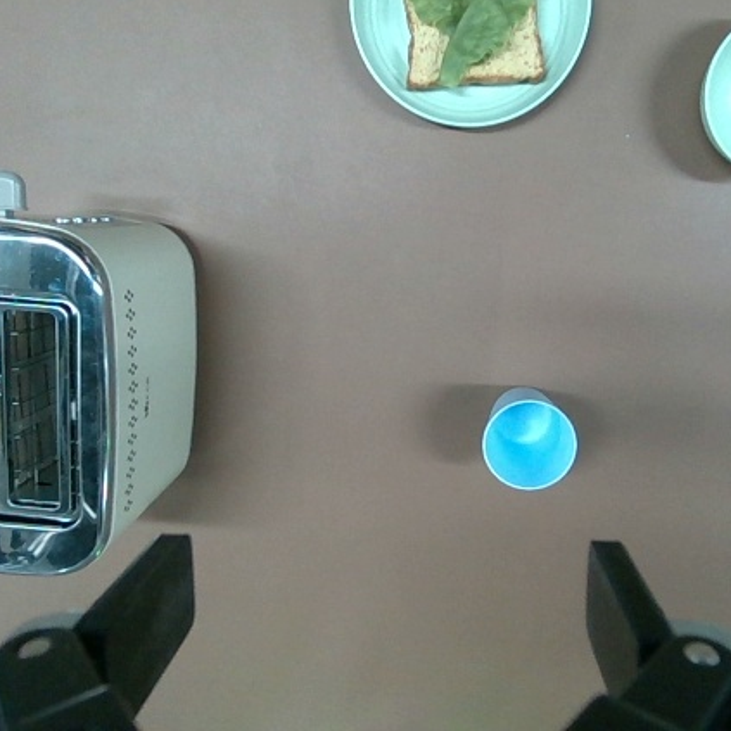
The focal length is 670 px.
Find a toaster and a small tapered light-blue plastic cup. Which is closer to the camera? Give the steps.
Toaster: at (76, 303), depth ≈ 43.8 cm
Small tapered light-blue plastic cup: at (529, 441), depth ≈ 60.8 cm
Compare the depths: 43.8 < 60.8
Closer: toaster
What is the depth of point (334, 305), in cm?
61.5
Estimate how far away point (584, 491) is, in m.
0.64
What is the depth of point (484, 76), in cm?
55.7
